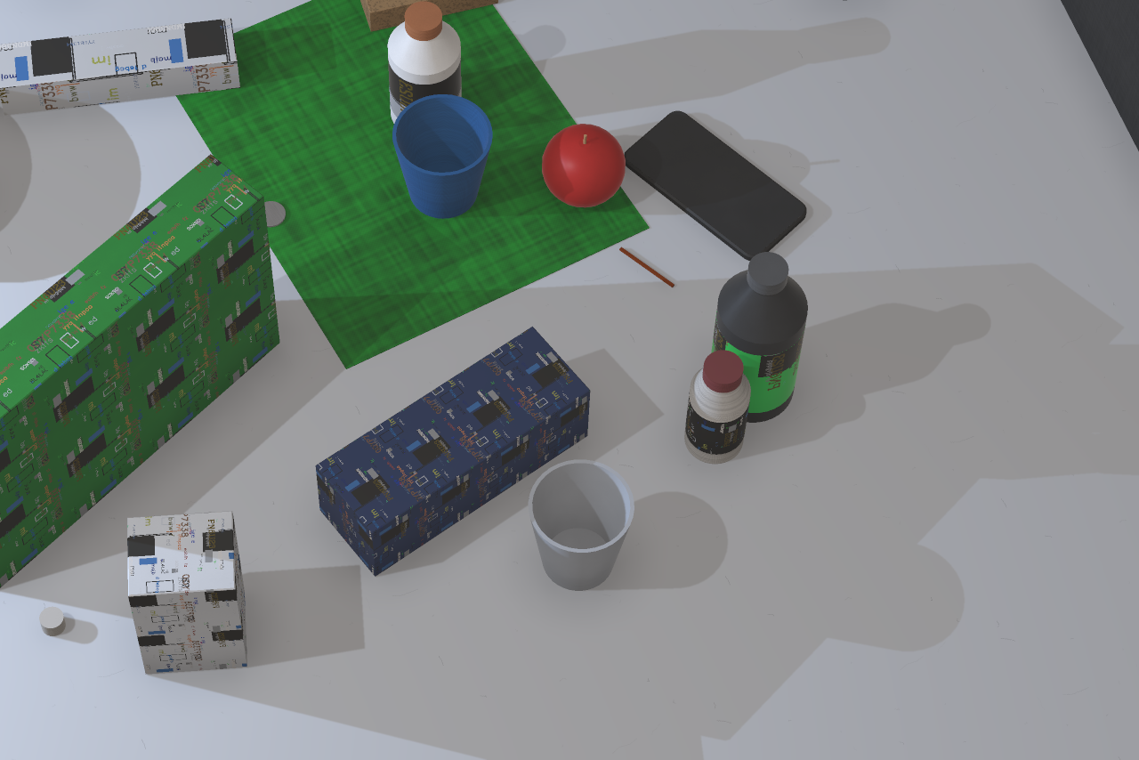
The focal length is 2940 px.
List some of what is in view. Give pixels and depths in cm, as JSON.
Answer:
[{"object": "box", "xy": [453, 450], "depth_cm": 220.1}]

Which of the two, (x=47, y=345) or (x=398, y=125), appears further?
(x=398, y=125)

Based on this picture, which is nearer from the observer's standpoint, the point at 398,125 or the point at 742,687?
the point at 742,687

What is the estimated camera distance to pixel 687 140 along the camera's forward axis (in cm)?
243.2

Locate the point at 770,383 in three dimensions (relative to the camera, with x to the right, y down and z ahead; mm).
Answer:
(154, 2, 2254)

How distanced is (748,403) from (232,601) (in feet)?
1.397

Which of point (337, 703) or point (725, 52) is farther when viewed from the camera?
point (725, 52)

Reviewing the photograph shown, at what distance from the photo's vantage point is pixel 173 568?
2080mm

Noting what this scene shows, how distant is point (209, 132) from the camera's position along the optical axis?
2.433m

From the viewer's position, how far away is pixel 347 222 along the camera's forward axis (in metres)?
2.390

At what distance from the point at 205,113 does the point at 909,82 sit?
0.590 metres

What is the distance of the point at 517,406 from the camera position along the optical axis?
2.223 metres

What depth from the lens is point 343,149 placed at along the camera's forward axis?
242.8 cm

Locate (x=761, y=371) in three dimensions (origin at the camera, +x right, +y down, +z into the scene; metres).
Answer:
(0.146, -0.006, 2.237)

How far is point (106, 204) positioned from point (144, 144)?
66mm

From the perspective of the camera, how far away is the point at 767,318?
86.38 inches

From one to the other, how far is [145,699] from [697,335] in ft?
1.723

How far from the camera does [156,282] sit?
6.933 feet
